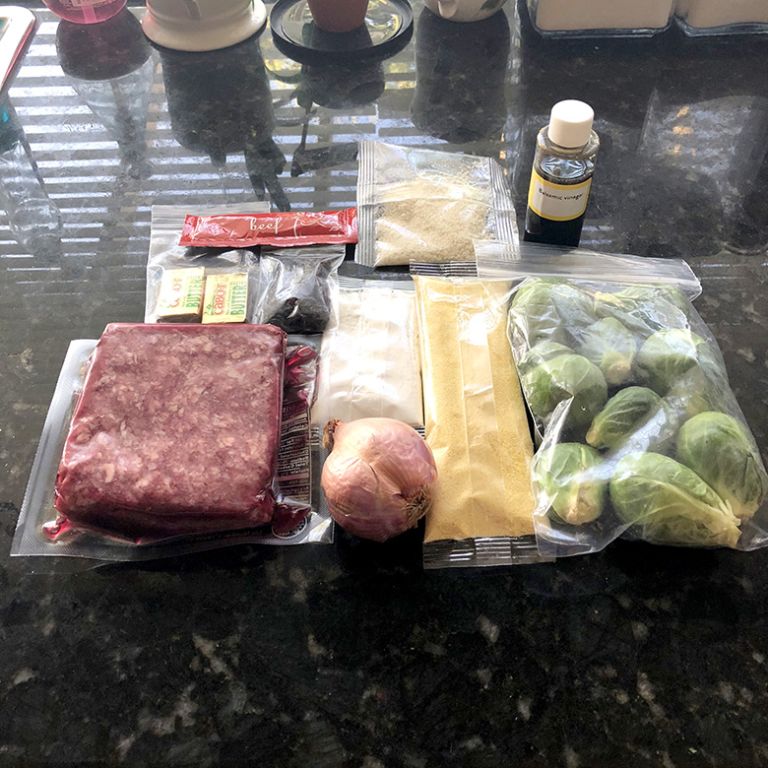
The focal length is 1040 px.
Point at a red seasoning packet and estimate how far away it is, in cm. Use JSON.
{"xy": [269, 229], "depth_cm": 62.6}
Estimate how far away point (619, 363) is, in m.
0.526
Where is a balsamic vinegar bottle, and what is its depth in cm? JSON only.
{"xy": [561, 175], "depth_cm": 56.8}
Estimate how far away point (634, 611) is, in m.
0.490
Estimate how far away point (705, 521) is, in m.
0.482
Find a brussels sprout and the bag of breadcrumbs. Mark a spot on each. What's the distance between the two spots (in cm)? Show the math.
Brussels sprout: at (671, 503), depth ≈ 48.3 cm
Bag of breadcrumbs: at (427, 206), depth ≈ 63.4 cm
Difference in the image plane ≈ 19.5 cm
Depth difference = 63.4 − 48.3 = 15.1 cm
Total distance = √(difference in the image plane² + depth difference²) = √(19.5² + 15.1²) = 24.7 cm
